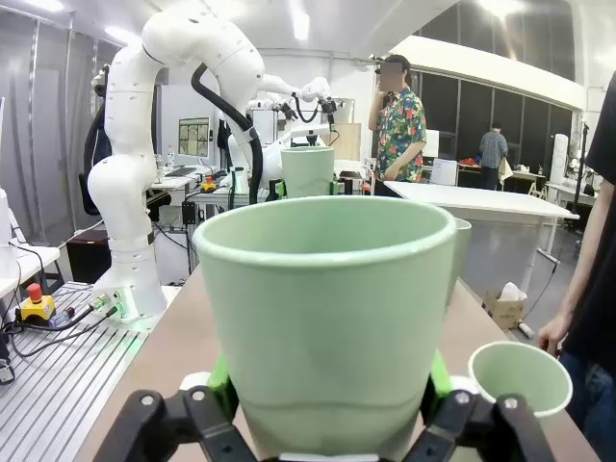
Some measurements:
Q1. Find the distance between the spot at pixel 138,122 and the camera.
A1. roughly 25.7 in

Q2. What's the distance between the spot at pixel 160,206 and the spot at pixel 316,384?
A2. roughly 105.7 in

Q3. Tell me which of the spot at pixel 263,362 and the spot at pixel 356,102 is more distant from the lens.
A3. the spot at pixel 356,102

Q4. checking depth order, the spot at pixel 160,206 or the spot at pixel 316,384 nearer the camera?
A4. the spot at pixel 316,384

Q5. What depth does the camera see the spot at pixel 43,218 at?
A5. roughly 117.8 in

